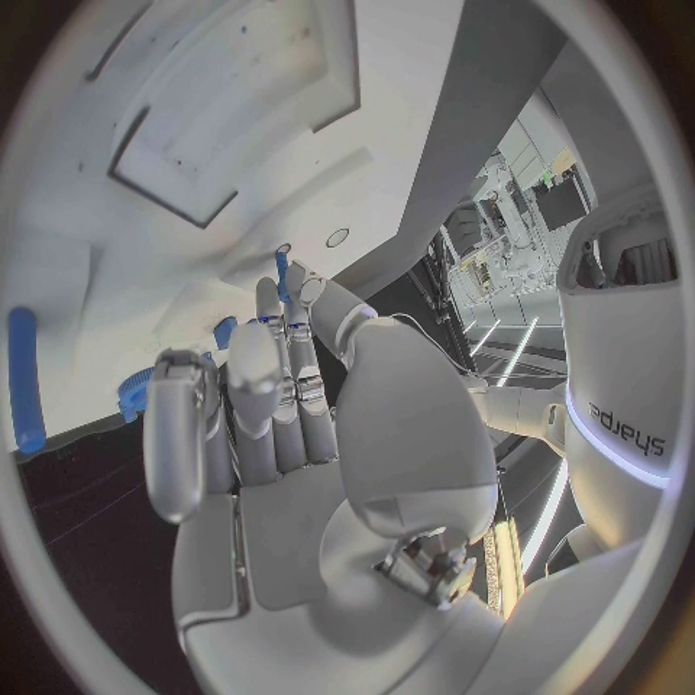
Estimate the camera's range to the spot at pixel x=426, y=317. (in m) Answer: about 0.709 m
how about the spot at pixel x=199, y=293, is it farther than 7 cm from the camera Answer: yep
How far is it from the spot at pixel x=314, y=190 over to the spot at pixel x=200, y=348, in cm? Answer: about 16.2 cm
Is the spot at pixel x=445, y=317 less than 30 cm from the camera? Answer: nope
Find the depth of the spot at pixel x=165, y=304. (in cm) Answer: about 9.4 cm
